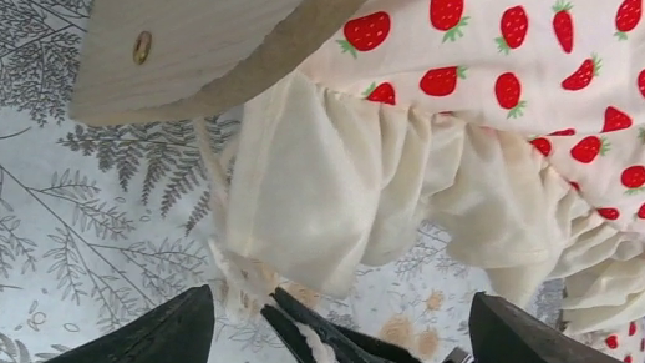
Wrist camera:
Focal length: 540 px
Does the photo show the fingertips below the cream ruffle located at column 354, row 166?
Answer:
yes
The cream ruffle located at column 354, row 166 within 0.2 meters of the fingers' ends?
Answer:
yes
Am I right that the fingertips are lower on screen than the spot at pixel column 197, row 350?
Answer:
no
